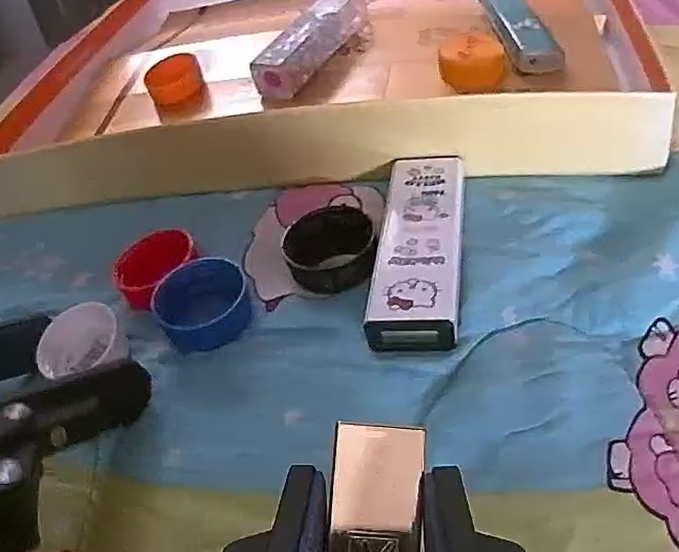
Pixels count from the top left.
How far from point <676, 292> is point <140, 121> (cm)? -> 25.5 cm
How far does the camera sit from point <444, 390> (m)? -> 0.165 m
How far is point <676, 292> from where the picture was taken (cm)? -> 17.0 cm
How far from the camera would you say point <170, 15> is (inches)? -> 16.9 in
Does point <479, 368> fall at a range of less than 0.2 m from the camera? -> yep
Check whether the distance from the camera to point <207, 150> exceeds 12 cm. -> yep
